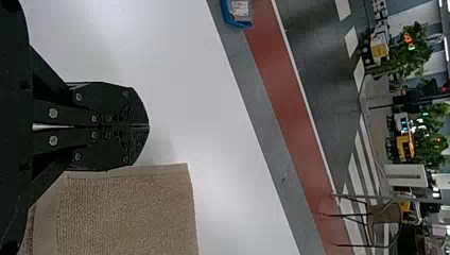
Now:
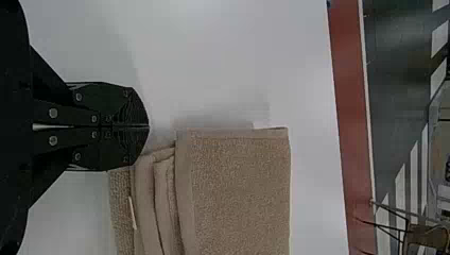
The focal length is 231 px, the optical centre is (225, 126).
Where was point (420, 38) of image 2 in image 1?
[336, 44]
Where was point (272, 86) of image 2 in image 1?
[164, 107]
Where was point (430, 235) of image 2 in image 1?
[387, 212]
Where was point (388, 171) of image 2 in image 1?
[341, 163]
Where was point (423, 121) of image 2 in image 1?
[358, 112]
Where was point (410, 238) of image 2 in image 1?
[372, 219]
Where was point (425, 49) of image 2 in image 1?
[342, 52]
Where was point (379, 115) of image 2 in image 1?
[320, 114]
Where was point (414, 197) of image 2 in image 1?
[368, 180]
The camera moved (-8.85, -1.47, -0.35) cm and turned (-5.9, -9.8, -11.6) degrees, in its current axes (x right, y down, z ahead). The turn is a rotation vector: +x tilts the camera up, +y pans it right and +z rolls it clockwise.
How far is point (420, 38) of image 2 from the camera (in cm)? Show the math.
Same point in image 1: (336, 44)
Lens distortion: small
With the camera's turn undone = (336, 44) rotated by (5.9, 9.8, 11.6) degrees = (415, 38)
Disparity in x = 415 − 420 = -5 px, too small to triangulate
Depth ≈ 438.0 cm
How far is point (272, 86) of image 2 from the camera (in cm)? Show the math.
Same point in image 1: (164, 107)
Lens distortion: small
With the camera's turn undone = (164, 107) rotated by (5.9, 9.8, 11.6) degrees = (211, 76)
Disparity in x = 211 − 272 = -61 px
Pixels from centre = 211 − 225 = -14 px
Depth = (focal length × move right − pixels from centre × move ahead) ÷ disparity = (231 × (-8.85) − (-14) × (-0.35)) ÷ (-61) = (-2044.35 − 4.9) ÷ (-61) = -2049.25 ÷ (-61) = 33.6 cm
